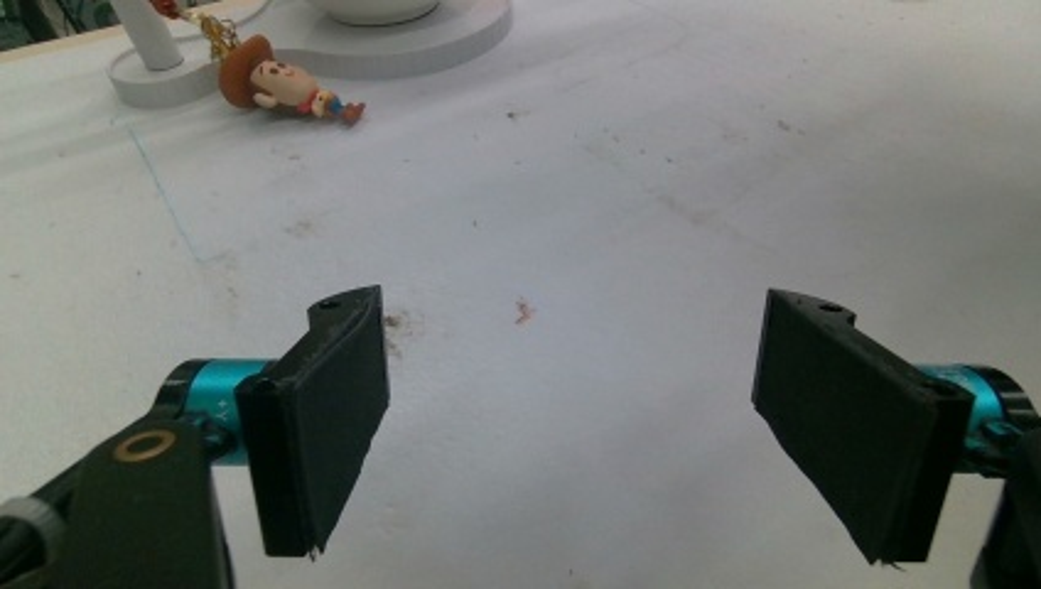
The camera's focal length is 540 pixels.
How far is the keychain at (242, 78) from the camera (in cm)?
29.7
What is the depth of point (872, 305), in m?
0.207
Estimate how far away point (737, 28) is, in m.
0.403
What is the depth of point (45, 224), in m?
0.240
